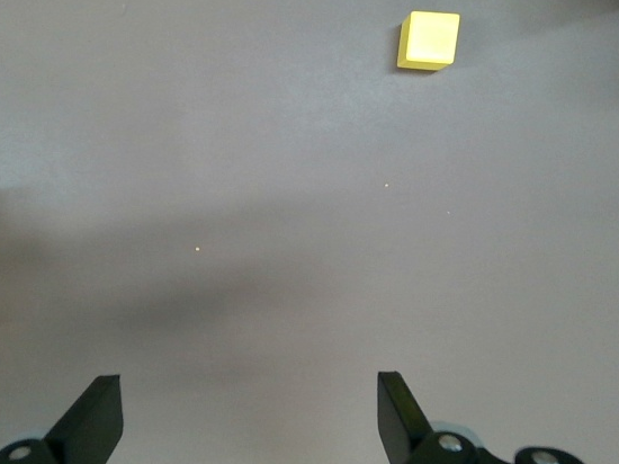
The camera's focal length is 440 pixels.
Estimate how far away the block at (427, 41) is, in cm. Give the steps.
True span ≈ 5.8 cm
Opposite edges: (425, 71), (431, 12)
Span in the image = √((431 − 425)² + (71 − 12)²) = 59 px
Depth = focal length × true span / span in the image = 440 × 5.8 / 59 = 43.3 cm
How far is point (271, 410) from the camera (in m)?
0.586
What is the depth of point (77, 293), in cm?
57.0
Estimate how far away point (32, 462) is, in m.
0.100
